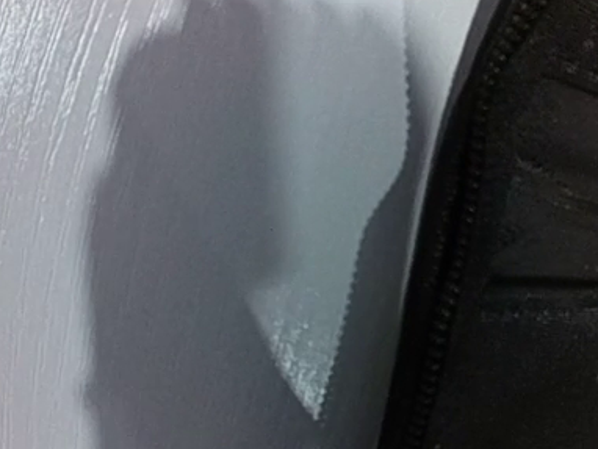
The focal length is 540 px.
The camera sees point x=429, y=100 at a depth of 66 mm.
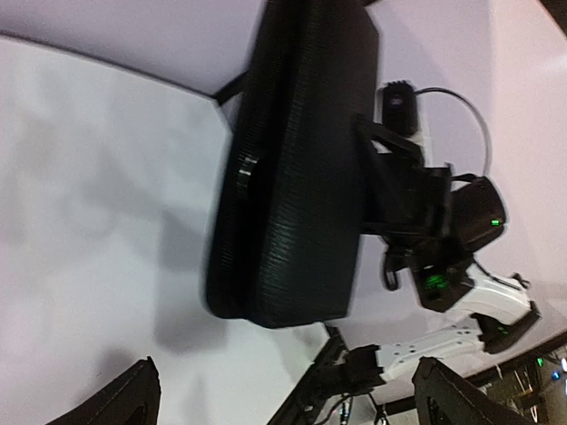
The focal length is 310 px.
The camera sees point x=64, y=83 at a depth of 382 mm.
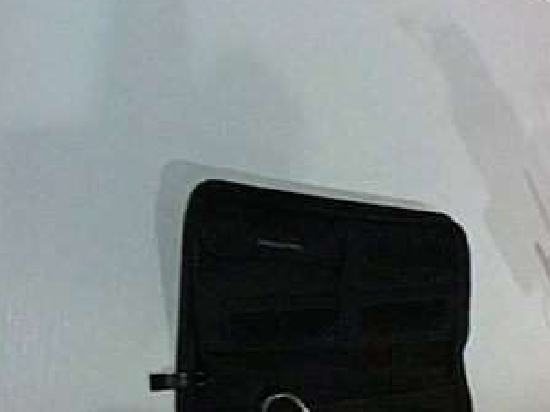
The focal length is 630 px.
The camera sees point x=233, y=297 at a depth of 336 mm.
